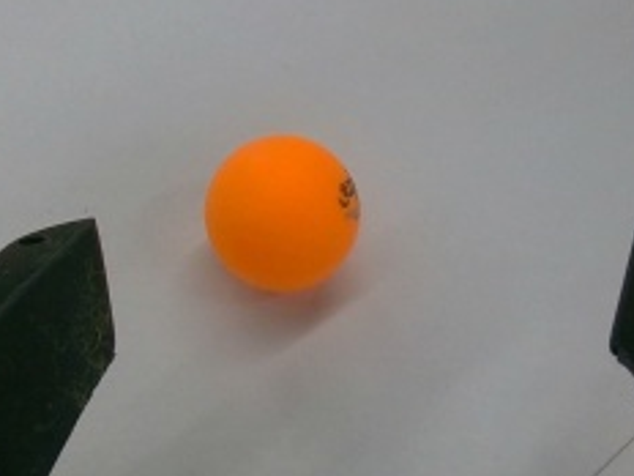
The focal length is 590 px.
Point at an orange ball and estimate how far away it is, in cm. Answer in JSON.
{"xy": [282, 206], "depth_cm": 13.8}
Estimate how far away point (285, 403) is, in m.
0.152
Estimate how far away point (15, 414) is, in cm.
7.2
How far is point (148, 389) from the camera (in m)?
0.150
